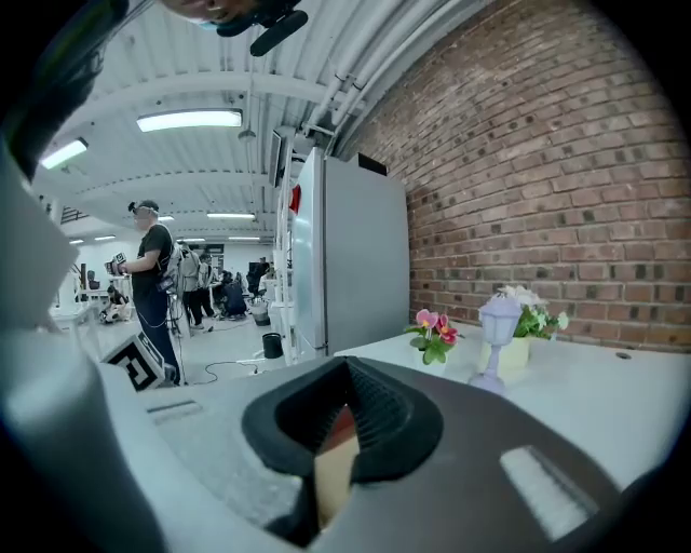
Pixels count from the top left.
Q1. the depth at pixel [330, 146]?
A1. About 164.1 centimeters.

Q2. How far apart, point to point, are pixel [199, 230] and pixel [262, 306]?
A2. Estimated: 322.7 centimeters.

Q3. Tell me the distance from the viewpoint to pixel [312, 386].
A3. 7.6 centimeters from the camera.

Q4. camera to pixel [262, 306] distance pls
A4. About 290.7 centimeters.

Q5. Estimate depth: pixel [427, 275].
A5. Pixel [427, 275] sits about 83.3 centimeters away.

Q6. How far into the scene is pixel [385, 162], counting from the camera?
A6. Pixel [385, 162] sits about 106.4 centimeters away.

